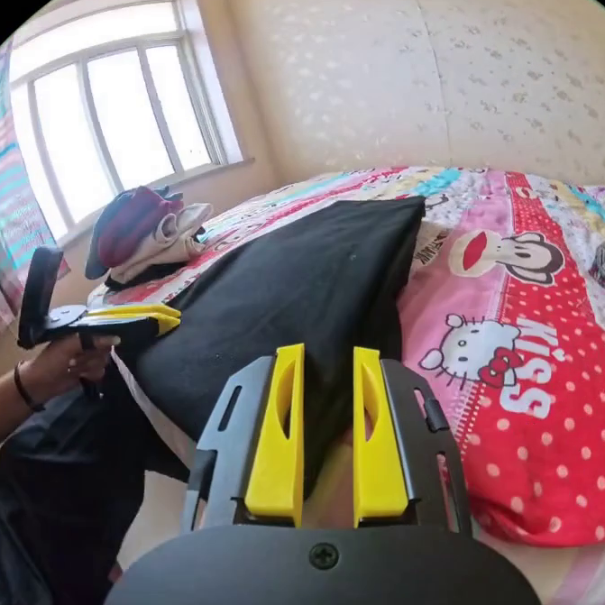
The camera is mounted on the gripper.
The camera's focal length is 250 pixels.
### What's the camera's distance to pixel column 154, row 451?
40.6 centimeters

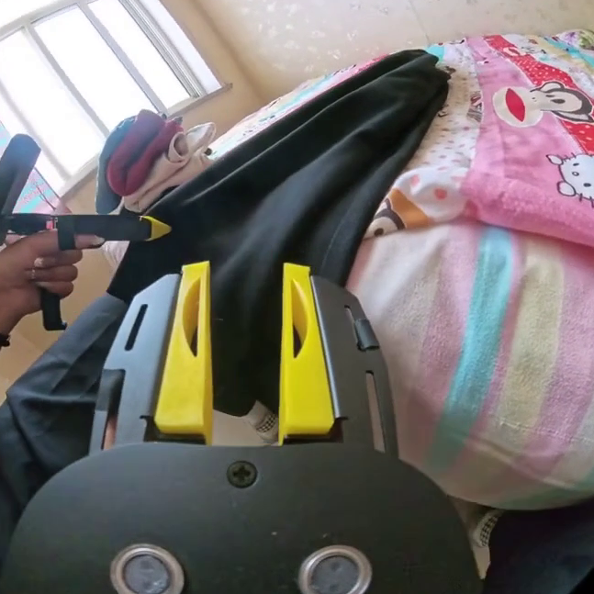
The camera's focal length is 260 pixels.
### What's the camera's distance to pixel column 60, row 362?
25.8 centimeters

